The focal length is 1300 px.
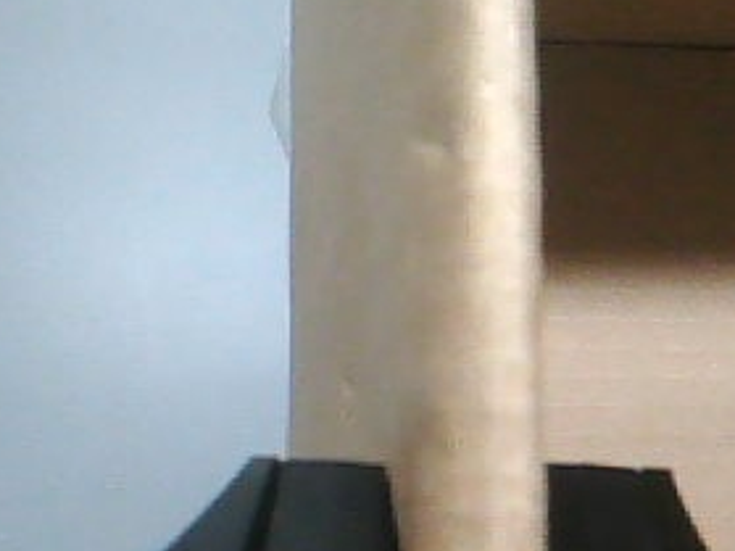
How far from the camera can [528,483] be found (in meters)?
0.096

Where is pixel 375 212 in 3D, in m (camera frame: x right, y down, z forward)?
(0.001, -0.006, 0.129)

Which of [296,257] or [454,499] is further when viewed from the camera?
[296,257]

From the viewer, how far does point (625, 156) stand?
1.207 feet

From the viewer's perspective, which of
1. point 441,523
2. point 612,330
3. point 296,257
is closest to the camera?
point 441,523

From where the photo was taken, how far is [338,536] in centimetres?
10.0

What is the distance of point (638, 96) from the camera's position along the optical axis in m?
0.380

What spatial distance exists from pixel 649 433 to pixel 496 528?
0.245 metres

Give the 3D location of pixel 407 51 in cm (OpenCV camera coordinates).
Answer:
(0.4, -2.0, 11.8)

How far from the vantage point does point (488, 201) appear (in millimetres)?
106

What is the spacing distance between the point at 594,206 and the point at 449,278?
25.7 cm

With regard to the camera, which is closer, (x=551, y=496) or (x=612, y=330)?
(x=551, y=496)

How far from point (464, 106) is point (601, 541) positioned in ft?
0.124

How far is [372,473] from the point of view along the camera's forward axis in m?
0.109

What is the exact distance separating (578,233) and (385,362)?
240mm

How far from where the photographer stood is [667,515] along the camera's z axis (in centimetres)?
10.3

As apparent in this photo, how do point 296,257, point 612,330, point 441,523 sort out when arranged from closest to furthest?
point 441,523 → point 296,257 → point 612,330

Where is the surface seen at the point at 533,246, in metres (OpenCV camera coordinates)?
(0.013, -0.002, 0.104)

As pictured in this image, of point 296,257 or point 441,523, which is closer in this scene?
point 441,523

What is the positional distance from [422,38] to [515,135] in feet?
0.048

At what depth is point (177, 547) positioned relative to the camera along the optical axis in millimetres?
98

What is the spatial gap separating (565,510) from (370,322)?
0.035m

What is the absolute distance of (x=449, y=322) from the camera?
0.340ft
